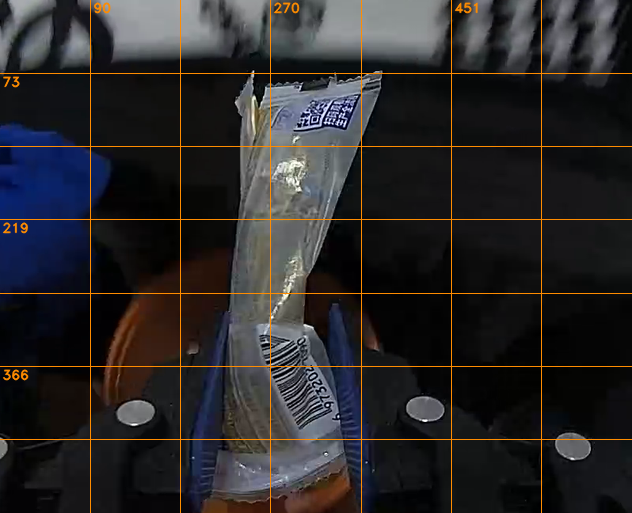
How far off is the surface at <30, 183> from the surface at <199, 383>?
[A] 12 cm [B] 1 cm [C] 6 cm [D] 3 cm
[A]
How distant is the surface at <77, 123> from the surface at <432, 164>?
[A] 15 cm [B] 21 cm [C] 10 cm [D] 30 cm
[B]
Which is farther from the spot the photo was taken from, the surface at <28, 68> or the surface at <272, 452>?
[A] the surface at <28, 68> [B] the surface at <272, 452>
[A]
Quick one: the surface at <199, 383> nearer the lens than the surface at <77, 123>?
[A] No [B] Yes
[B]
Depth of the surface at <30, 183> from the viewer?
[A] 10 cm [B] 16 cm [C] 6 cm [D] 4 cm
[B]
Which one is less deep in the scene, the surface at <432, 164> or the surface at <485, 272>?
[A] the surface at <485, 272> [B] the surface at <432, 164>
[B]
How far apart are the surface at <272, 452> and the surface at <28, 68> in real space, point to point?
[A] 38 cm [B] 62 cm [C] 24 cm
[C]
